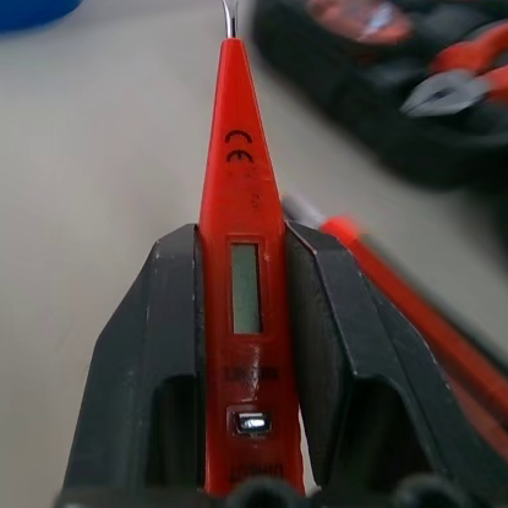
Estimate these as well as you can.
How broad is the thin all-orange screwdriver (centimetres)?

1.5 cm

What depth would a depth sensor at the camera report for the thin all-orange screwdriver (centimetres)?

9.0 cm

